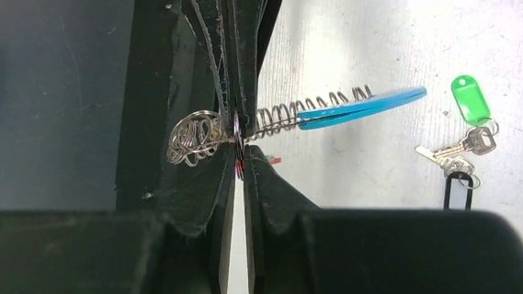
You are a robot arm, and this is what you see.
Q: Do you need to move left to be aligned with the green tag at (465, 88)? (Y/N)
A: N
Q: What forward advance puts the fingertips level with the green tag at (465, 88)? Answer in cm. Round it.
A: 15 cm
